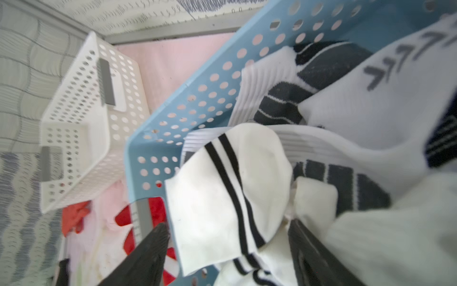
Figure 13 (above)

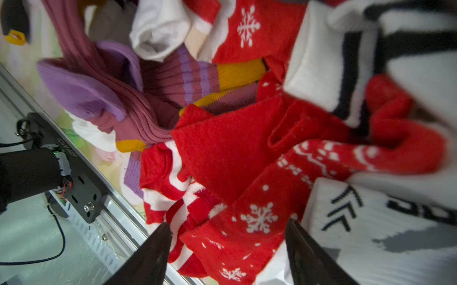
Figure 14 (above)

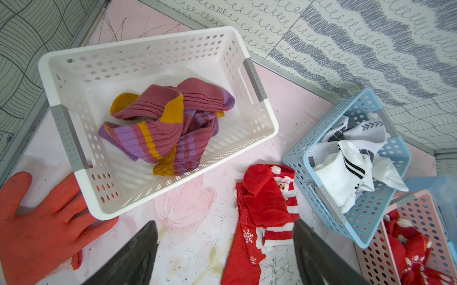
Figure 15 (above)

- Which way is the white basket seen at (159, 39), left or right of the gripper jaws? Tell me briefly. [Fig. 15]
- Looks like left.
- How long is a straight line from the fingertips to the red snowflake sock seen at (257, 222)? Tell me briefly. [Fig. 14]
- My estimate: 0.8 inches.
